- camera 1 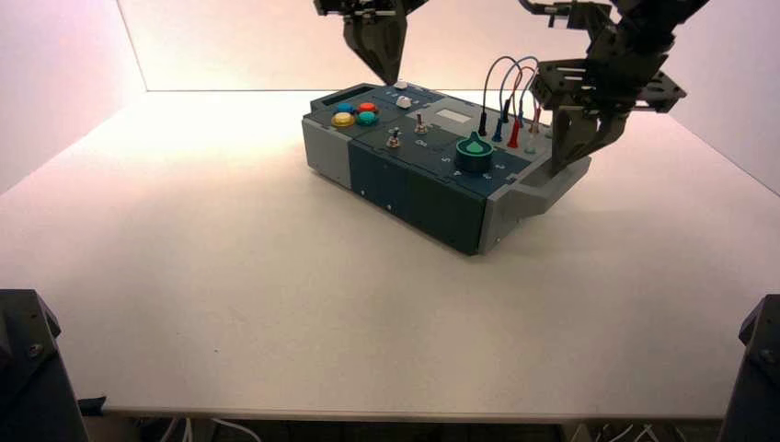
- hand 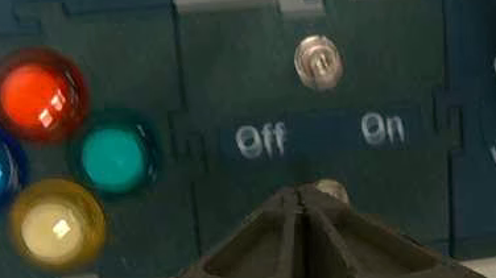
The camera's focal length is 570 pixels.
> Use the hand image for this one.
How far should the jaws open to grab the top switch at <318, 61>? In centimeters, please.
1.8cm.
